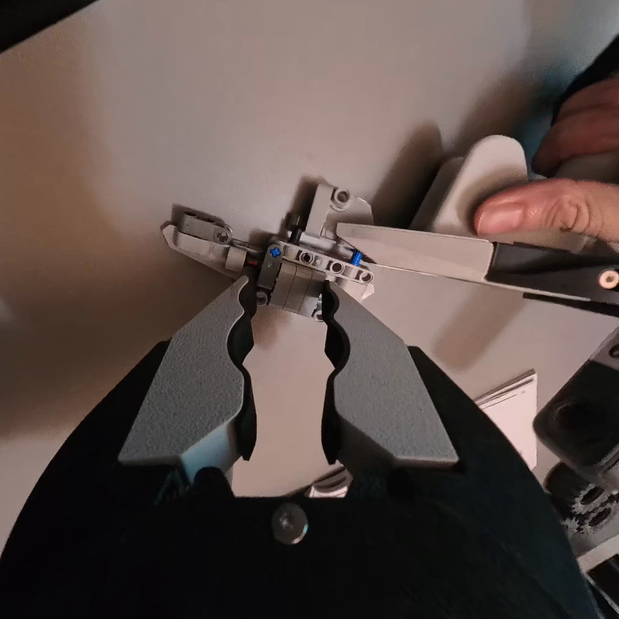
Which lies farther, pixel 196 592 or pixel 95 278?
pixel 95 278

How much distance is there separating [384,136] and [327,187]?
0.127 ft

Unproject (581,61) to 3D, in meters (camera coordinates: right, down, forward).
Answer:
(0.139, -0.129, 0.168)

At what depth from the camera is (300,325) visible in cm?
18.0

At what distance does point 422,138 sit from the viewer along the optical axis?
0.16m

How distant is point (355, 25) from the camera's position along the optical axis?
0.431 feet

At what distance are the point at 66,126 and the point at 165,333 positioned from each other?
0.10 m

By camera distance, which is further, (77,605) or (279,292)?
(279,292)

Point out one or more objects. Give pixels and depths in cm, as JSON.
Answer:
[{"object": "pale desk", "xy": [160, 100], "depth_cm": 12.0}, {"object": "white booklet", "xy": [510, 413], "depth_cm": 26.9}]

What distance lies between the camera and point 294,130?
139mm

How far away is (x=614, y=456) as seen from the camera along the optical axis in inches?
5.80

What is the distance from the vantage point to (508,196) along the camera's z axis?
4.94 inches

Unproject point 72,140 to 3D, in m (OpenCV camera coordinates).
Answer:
(-0.094, -0.067, 0.116)

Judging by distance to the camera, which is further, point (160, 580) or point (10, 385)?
point (10, 385)

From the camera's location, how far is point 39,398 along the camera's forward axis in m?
0.15

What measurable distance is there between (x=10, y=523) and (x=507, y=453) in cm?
26.0

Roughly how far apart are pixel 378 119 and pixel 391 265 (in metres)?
0.07

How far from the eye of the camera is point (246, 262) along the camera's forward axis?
0.15m
